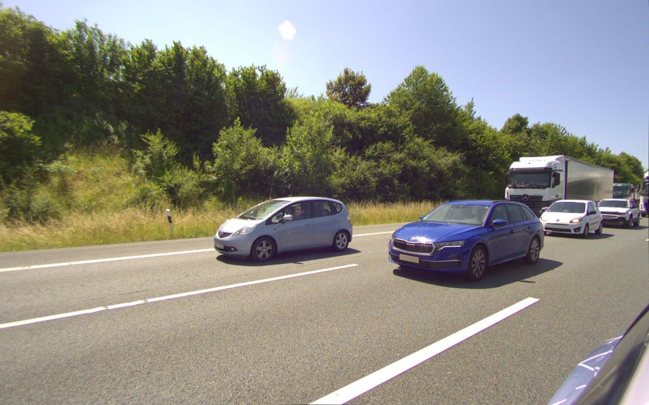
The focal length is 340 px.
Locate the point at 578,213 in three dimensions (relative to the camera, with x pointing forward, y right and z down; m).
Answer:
(13.29, 10.24, 0.55)

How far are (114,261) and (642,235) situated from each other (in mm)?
18993

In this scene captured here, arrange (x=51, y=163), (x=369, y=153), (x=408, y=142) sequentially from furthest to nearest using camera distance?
(x=408, y=142) > (x=369, y=153) > (x=51, y=163)

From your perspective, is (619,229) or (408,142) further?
(408,142)

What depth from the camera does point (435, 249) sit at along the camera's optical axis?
5963 mm

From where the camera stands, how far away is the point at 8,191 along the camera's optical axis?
12504 millimetres

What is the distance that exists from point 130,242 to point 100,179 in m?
7.22

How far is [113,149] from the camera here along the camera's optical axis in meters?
18.6

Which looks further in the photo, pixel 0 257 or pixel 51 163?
pixel 51 163

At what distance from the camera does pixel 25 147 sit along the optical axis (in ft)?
46.7

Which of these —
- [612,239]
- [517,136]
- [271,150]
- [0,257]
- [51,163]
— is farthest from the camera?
[517,136]

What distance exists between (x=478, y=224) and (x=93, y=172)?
17502mm

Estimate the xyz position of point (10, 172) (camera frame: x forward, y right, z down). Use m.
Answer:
(13.58, -12.54, -1.01)

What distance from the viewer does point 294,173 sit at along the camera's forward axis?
2152 cm

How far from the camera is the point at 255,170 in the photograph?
2354 cm

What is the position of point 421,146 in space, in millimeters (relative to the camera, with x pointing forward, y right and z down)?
(30274, 9122, -4516)

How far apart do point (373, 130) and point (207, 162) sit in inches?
594

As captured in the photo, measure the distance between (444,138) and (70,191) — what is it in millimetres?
32786

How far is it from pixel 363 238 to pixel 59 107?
1871 centimetres

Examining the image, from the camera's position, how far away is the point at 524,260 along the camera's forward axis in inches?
317

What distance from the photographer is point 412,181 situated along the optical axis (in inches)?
1097

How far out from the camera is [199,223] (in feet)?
44.6

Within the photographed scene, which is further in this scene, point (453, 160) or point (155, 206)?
point (453, 160)
